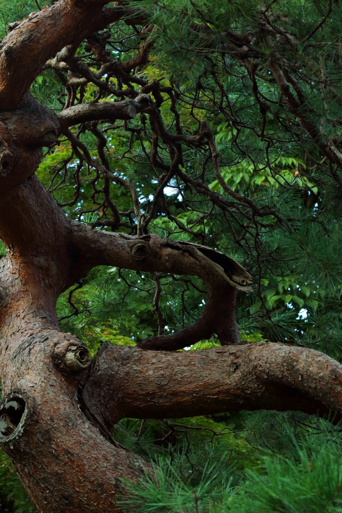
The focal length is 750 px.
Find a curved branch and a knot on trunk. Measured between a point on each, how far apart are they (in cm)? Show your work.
Curved branch: pixel (172, 263), depth ≈ 210.7 cm
Knot on trunk: pixel (71, 357), depth ≈ 182.3 cm
Offset across the image ≈ 33.0 cm
Depth offset = 210.7 - 182.3 = 28.4 cm
Distance = sqrt(offset across the image^2 + depth offset^2) = sqrt(33.0^2 + 28.4^2) = 43.5 cm
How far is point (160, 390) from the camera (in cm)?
191.0
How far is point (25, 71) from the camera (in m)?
1.92
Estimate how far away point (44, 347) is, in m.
1.89
